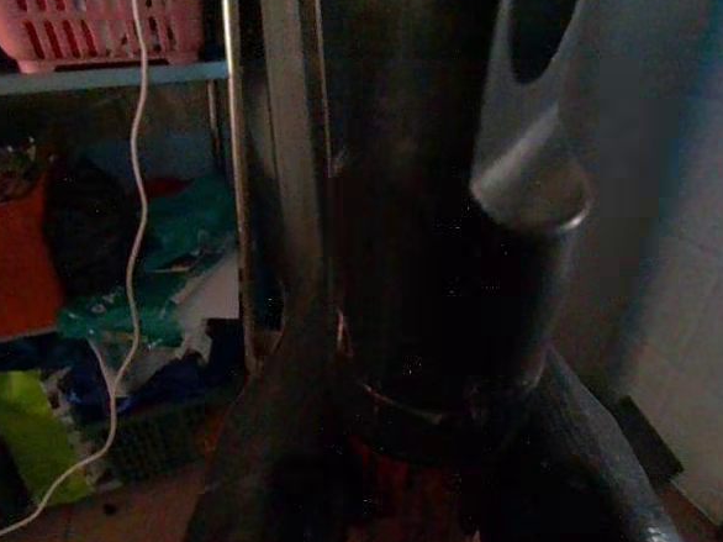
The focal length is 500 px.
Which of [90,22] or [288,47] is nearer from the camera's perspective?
[288,47]

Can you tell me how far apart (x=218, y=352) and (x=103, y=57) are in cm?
51.7

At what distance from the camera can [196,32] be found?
758 mm

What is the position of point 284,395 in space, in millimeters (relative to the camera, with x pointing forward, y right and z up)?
(63, -10, -16)

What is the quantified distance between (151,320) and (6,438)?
377 mm

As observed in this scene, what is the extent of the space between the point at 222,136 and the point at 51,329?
0.518 meters

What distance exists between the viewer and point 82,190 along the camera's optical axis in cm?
91.9

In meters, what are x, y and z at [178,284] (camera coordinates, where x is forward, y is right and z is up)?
(0.881, -0.318, -0.024)

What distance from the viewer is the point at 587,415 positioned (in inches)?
2.44

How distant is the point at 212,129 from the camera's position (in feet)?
3.717

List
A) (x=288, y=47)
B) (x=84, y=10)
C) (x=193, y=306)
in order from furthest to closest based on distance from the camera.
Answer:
(x=193, y=306), (x=84, y=10), (x=288, y=47)

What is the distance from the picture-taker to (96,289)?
0.872 metres

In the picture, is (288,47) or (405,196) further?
(288,47)

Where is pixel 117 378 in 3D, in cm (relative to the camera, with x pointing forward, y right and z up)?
(85.0, -40.9, -18.1)

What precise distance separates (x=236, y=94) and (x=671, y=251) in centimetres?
77.3

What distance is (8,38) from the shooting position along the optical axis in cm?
68.6

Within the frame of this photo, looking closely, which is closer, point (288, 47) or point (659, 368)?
point (288, 47)

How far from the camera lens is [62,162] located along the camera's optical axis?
3.348 feet

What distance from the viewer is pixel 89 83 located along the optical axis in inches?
28.60

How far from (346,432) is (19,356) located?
3.436 ft

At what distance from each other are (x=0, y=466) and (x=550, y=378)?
1150 mm

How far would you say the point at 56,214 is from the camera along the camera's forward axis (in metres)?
0.857

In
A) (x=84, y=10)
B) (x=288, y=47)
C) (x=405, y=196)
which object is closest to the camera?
(x=405, y=196)
